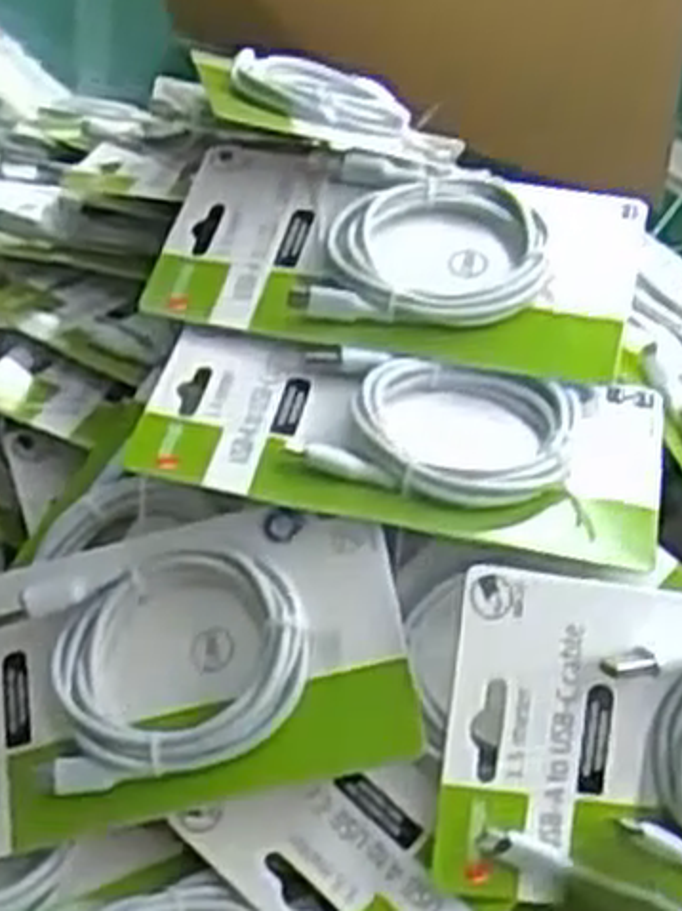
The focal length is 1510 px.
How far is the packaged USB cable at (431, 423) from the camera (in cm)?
52.6
